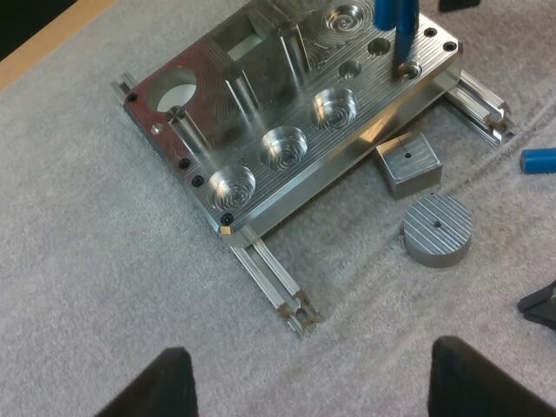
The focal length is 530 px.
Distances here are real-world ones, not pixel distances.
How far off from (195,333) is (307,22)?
285mm

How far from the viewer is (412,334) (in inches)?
15.51

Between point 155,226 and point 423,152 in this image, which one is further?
point 155,226

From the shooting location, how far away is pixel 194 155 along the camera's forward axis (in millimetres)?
436

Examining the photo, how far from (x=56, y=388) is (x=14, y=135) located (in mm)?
285

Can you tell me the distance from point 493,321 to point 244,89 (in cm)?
25.6

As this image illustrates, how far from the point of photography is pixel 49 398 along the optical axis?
1.438 feet

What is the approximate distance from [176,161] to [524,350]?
0.983ft

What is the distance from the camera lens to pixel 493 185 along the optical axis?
1.403ft

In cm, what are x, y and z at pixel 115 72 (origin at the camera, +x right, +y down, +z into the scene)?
(-18.9, -15.9, 58.0)

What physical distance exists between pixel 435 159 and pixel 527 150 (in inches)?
2.92

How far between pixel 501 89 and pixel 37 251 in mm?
446

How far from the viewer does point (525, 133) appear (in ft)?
1.44

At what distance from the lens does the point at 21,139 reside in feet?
1.87

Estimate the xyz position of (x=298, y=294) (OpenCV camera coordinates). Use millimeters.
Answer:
(8, 58, 404)

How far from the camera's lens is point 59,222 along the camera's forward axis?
0.51m

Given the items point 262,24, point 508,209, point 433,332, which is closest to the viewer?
point 433,332

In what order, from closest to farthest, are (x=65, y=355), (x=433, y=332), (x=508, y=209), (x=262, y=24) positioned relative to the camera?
1. (x=433, y=332)
2. (x=508, y=209)
3. (x=65, y=355)
4. (x=262, y=24)

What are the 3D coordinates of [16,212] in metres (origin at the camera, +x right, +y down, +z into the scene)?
(-0.269, -0.006, 0.528)

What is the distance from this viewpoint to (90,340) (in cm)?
45.2

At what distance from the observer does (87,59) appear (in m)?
0.60

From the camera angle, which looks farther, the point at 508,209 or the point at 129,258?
the point at 129,258

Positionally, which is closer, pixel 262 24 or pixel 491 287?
pixel 491 287
